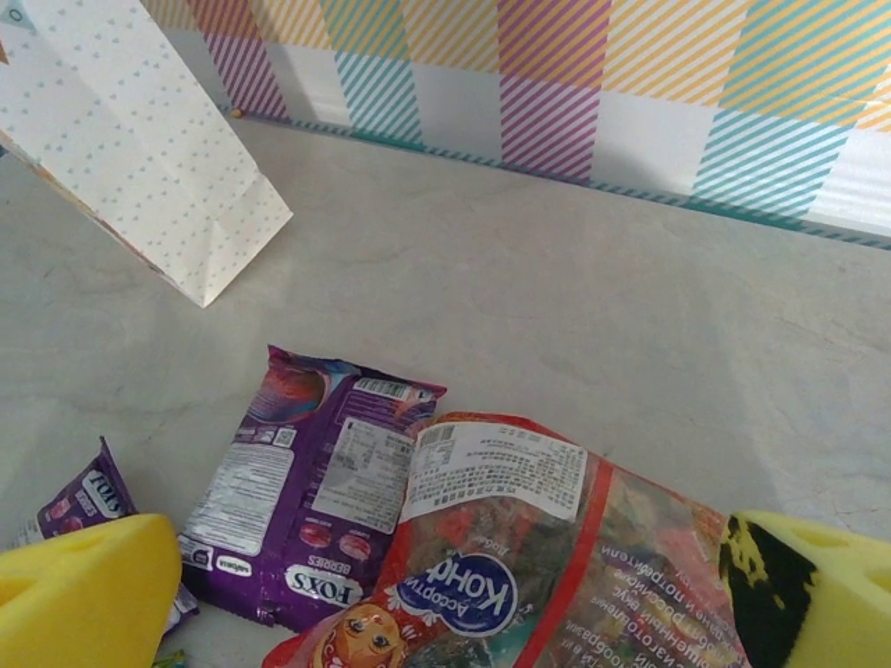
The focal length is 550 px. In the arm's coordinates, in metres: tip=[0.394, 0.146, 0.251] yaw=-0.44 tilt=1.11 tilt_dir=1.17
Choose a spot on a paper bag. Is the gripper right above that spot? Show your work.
Paper bag: at (103, 107)
Spot straight below the gripper: (483, 660)
Offset right in the image ≈ -0.210 m
Offset up in the image ≈ 0.279 m
Image right, in the arm's axes = (cos(yaw), sin(yaw)) = (cos(-0.44), sin(-0.44)) = (0.905, -0.426)
Image up, in the arm's axes = (-sin(yaw), cos(yaw)) = (0.426, 0.905)
Move = offset right * image right + offset up * image up = -0.210 * (0.905, -0.426) + 0.279 * (0.426, 0.905) = (-0.071, 0.342) m
New position = tip + move = (0.394, 0.146) + (-0.071, 0.342) = (0.323, 0.488) m
Length of the move = sqrt((-0.071)^2 + 0.342^2) = 0.349 m
Lined up (within 0.02 m)? 0.349 >= 0.02, so no
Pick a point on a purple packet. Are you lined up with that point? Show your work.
Purple packet: at (286, 539)
Spot straight below the gripper: (483, 660)
Offset right in the image ≈ -0.110 m
Offset up in the image ≈ 0.067 m
Image right, in the arm's axes = (cos(yaw), sin(yaw)) = (cos(-0.44), sin(-0.44)) = (0.905, -0.426)
Image up, in the arm's axes = (-sin(yaw), cos(yaw)) = (0.426, 0.905)
Move = offset right * image right + offset up * image up = -0.110 * (0.905, -0.426) + 0.067 * (0.426, 0.905) = (-0.071, 0.107) m
New position = tip + move = (0.394, 0.146) + (-0.071, 0.107) = (0.323, 0.253) m
Length of the move = sqrt((-0.071)^2 + 0.107^2) = 0.128 m
Lined up (within 0.02 m)? 0.128 >= 0.02, so no
